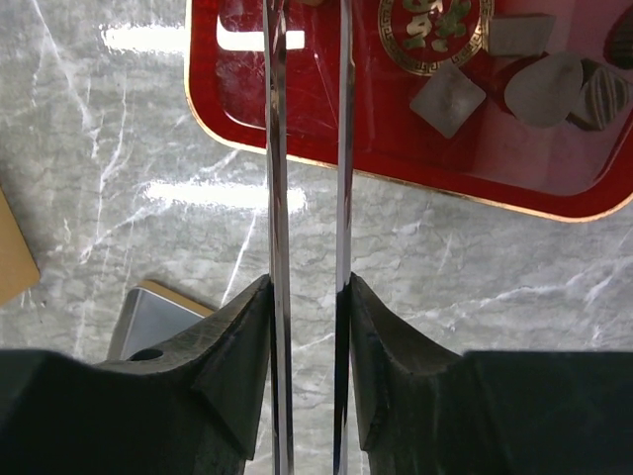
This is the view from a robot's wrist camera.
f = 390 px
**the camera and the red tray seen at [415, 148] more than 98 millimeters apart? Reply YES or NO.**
YES

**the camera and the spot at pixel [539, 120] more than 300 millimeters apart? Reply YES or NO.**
NO

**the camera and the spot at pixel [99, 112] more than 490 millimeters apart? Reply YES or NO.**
NO

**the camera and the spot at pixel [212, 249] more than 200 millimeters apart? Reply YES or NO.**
YES

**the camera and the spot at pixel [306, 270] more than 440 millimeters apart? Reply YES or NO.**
NO

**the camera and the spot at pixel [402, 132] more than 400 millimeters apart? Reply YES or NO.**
NO

